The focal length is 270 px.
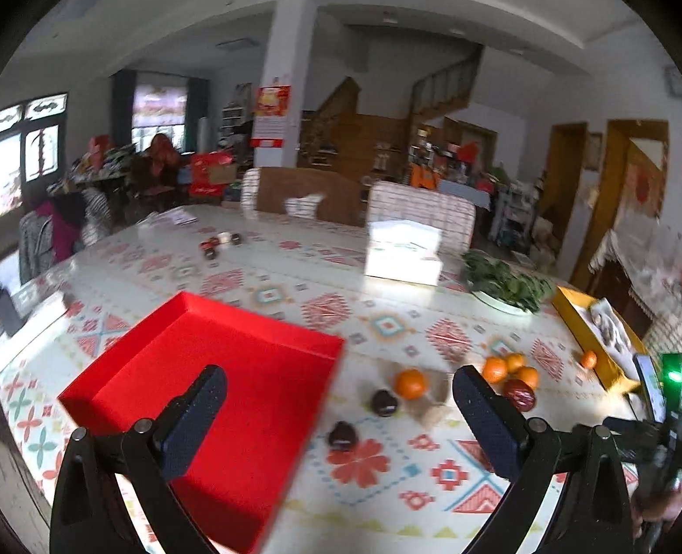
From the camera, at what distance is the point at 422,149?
2.563 metres

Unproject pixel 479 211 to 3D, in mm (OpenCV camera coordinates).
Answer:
(1618, -782, 2808)

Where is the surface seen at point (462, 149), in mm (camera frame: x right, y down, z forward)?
(1420, -1511, 2683)

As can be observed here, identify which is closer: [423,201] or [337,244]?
[337,244]

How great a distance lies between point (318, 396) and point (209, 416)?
0.577 feet

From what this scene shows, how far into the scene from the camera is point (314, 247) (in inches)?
23.31

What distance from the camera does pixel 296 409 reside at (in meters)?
0.229

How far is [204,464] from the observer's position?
0.158 meters

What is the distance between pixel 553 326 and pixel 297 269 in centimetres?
52.1

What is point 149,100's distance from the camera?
3.640 metres

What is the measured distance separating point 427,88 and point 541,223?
117.12 inches

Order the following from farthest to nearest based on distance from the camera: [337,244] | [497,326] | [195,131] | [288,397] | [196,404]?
1. [195,131]
2. [337,244]
3. [497,326]
4. [288,397]
5. [196,404]

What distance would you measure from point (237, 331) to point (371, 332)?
17.4 cm

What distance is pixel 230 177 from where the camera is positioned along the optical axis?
247.8 centimetres

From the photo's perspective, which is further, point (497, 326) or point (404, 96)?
point (404, 96)

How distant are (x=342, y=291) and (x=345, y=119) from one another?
4242 mm

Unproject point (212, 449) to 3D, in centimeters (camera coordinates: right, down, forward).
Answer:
(-10.9, 14.4, 17.3)

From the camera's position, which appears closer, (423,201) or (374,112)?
(423,201)

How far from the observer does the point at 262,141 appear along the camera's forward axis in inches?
93.70

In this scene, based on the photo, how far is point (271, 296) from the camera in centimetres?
40.0

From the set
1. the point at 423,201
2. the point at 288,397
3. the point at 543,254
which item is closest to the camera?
the point at 288,397

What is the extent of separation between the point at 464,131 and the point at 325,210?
14.071ft

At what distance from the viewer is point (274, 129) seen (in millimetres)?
2306
